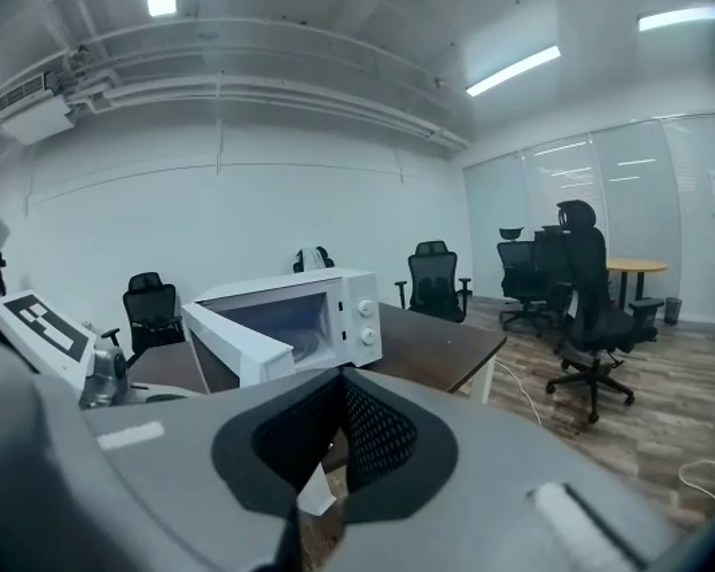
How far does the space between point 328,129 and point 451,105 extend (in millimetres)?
2192

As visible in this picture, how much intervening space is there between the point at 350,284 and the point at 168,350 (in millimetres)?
848

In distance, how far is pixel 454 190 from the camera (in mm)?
3380

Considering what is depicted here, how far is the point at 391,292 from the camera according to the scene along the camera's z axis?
283.1 cm

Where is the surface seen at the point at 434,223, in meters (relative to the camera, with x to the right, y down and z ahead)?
(1.293, -1.038, 3.199)

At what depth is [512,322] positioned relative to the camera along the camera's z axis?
2.18 metres

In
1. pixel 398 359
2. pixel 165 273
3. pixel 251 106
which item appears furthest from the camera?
pixel 251 106

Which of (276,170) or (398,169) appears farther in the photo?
(398,169)

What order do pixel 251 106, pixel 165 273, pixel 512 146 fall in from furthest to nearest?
pixel 512 146
pixel 251 106
pixel 165 273

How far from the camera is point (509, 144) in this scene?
231.7 centimetres

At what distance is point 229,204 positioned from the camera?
1722 mm

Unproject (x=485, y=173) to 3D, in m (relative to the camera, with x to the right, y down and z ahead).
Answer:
(2.158, -1.838, 2.814)

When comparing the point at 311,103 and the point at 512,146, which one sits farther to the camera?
the point at 512,146

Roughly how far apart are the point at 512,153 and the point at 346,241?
2.92 metres

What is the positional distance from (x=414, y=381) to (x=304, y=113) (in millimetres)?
2928

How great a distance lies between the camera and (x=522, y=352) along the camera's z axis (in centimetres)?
153.7

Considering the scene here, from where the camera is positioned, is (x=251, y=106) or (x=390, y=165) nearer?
(x=251, y=106)

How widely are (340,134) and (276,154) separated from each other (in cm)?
93.9

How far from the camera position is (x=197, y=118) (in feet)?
4.56

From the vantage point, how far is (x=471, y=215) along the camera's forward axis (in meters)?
3.22

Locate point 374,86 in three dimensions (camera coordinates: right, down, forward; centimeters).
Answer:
(28.5, -285.7, 217.0)

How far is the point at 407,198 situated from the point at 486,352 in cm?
283.0

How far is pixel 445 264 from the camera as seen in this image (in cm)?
199.3
